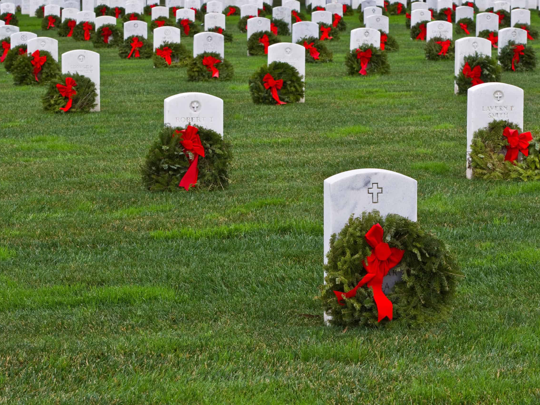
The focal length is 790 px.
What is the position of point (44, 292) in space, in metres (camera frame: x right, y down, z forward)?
(-1.51, 0.60, 5.34)

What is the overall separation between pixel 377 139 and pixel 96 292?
649 cm

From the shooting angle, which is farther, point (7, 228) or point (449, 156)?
point (449, 156)

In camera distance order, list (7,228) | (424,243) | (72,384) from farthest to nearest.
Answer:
(7,228)
(424,243)
(72,384)

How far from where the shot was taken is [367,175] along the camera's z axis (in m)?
4.52

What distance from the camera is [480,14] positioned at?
2473cm

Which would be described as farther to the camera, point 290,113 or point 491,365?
point 290,113

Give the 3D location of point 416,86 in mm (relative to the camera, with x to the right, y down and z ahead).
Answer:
(3015, -2396, 16362)

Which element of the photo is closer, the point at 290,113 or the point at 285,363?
the point at 285,363

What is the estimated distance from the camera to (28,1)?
120ft

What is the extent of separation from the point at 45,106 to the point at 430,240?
35.2 feet

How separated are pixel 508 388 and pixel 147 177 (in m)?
5.44

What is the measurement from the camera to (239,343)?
4.35 m

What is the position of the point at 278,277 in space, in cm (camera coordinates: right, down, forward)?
(6, 53, 560)

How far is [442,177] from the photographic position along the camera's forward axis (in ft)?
28.8

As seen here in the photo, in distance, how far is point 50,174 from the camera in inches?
362

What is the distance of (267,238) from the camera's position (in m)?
6.59

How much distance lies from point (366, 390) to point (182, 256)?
107 inches

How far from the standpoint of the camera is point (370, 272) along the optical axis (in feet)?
14.7

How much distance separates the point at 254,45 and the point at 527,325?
19.0m

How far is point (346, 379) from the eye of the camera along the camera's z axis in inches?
151

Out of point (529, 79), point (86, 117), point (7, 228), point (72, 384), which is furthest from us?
point (529, 79)

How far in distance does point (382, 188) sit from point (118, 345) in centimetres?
172
